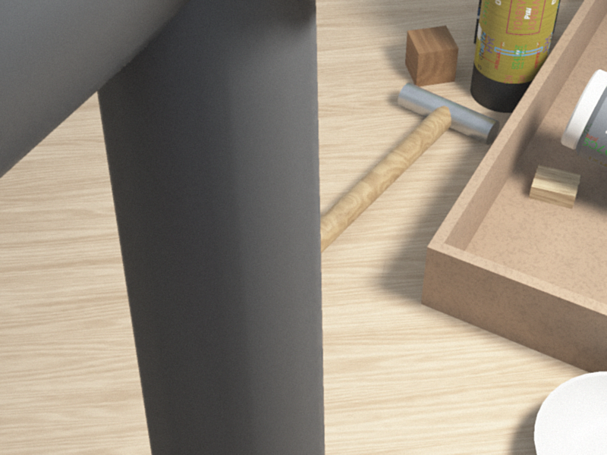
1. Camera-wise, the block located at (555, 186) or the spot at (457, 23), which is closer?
The block located at (555, 186).
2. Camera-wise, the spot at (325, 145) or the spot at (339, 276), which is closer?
The spot at (339, 276).
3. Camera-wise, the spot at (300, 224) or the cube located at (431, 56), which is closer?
The spot at (300, 224).
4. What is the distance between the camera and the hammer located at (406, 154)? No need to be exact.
90 centimeters.
